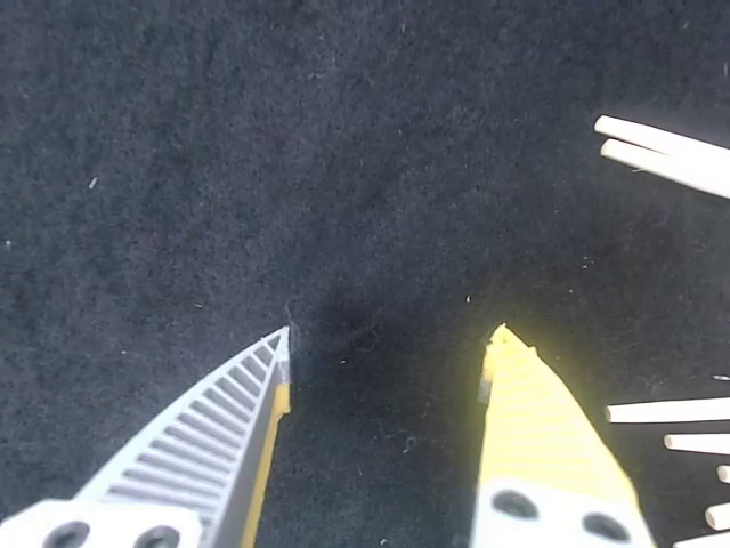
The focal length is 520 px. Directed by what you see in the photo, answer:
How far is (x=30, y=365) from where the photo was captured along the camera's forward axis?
13.2 centimetres

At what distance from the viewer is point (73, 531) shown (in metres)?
0.070

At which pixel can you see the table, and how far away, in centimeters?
[227, 138], 12.8 centimeters

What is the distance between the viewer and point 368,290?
0.132 metres

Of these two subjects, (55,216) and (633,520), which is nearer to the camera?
(633,520)

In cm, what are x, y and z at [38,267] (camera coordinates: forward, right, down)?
(13.0, -7.8, 0.0)

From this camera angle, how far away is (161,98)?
0.126 meters

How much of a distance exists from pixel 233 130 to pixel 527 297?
85mm

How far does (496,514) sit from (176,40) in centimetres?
12.0

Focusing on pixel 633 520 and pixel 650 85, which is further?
pixel 650 85

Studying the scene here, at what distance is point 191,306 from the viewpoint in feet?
0.432

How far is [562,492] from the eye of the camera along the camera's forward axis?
7.6cm

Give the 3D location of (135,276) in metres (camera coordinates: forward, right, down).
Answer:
(0.131, -0.055, 0.002)

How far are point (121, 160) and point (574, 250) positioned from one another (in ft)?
0.379

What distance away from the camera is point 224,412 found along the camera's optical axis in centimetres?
9.7

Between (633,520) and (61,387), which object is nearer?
(633,520)

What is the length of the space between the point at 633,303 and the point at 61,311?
0.478 ft

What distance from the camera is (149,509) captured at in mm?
73
